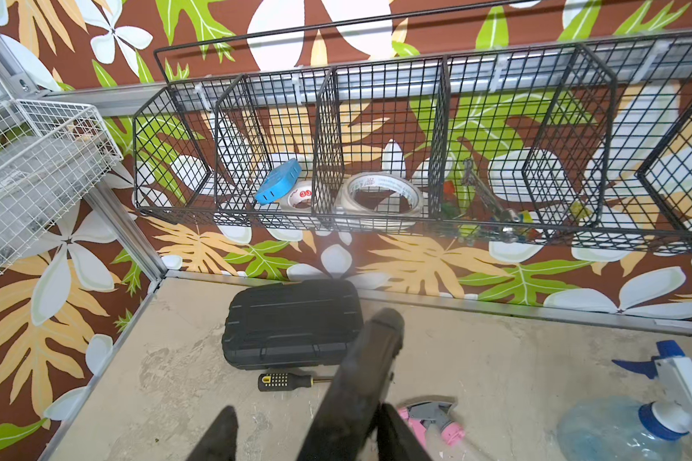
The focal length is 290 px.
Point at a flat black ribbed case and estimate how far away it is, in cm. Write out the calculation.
Location: (291, 323)
Edges: (288, 284), (295, 367)
Apparent size = √((295 - 288)² + (367 - 284)²) = 83 px
Real size ≈ 14.1 cm
Depth = focal length · real size / apparent size = 290 · 14.1 / 83 = 49.3 cm
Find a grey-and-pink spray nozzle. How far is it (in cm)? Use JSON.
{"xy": [429, 416], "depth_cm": 42.9}
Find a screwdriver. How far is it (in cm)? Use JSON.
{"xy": [286, 381], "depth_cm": 48.7}
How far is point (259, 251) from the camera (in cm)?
63.2
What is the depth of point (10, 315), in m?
0.475
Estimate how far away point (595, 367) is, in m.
0.449
